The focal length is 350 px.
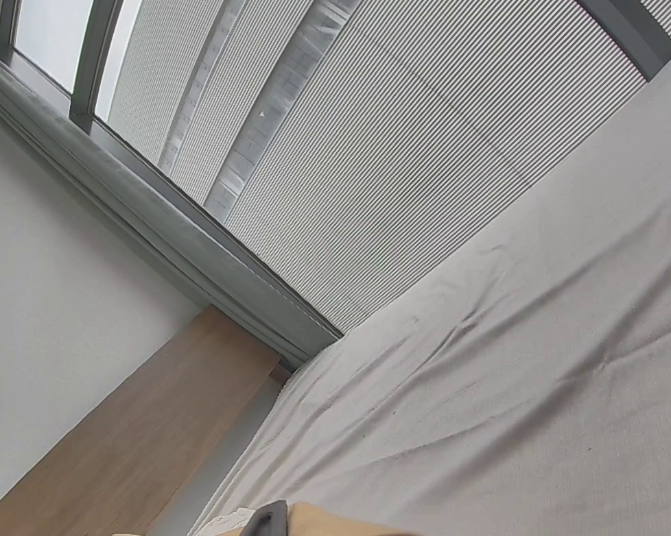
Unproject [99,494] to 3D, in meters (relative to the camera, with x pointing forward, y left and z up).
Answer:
(0.765, 0.688, -0.653)

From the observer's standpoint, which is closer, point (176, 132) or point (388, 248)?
point (388, 248)

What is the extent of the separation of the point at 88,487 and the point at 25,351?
54.4 centimetres

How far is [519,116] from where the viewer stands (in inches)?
35.98

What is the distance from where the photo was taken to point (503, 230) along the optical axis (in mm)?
798

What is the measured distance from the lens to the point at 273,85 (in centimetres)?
113.8

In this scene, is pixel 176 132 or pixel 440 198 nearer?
pixel 440 198

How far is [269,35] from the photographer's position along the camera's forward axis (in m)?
1.065

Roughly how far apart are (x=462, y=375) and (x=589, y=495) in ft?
0.907

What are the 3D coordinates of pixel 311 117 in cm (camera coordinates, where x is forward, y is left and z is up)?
(114.0, 6.9, 49.5)

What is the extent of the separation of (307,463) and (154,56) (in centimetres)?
153.9

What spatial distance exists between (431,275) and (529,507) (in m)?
0.793

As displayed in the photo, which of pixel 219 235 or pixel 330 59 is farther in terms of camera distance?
pixel 219 235

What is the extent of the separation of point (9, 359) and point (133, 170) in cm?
92.9

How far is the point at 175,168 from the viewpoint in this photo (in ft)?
4.697

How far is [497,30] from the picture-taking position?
84.8cm

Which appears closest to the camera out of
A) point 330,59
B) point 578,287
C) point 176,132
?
point 578,287

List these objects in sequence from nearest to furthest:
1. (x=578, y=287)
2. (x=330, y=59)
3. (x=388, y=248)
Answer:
(x=578, y=287)
(x=330, y=59)
(x=388, y=248)

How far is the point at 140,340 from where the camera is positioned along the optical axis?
1248mm

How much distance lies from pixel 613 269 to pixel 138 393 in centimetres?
128.6

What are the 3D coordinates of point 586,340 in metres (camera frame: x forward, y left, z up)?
(0.329, -0.264, -0.066)

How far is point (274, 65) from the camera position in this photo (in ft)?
3.626

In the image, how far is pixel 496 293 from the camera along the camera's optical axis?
590mm
